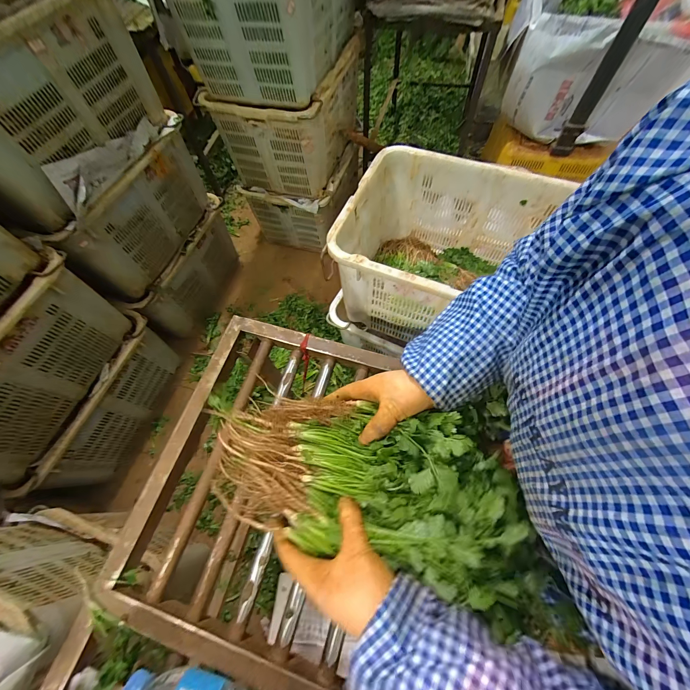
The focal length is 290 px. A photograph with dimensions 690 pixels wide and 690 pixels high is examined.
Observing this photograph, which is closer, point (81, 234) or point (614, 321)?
point (614, 321)

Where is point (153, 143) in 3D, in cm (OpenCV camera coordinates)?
(-63.1, -66.5, 95.4)

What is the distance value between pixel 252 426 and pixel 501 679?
30.5 centimetres

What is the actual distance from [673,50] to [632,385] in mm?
1635

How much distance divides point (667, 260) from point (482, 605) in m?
0.303

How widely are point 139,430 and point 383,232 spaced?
1.294 meters

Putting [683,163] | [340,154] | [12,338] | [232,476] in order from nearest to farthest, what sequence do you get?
1. [683,163]
2. [232,476]
3. [12,338]
4. [340,154]

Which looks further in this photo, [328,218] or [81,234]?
[328,218]

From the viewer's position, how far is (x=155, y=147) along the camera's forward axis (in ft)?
3.155

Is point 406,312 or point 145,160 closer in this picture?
point 406,312

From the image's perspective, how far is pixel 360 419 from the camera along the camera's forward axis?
1.264 ft

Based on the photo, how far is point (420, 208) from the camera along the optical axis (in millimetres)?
1017

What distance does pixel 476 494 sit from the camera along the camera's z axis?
0.324 m

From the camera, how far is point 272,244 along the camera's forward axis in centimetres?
166.5

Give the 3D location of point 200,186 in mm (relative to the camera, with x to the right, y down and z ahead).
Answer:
(-637, -698, 1272)

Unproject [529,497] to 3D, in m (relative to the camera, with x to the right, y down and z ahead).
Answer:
(0.168, 0.139, 0.264)

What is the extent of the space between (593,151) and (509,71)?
1.633 feet

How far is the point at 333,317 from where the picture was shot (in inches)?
40.83

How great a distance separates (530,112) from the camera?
1174mm

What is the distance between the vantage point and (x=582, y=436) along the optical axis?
187 millimetres

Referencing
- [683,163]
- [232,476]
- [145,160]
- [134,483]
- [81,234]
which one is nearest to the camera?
[683,163]

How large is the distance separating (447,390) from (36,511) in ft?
3.929

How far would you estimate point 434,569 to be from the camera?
0.941 feet
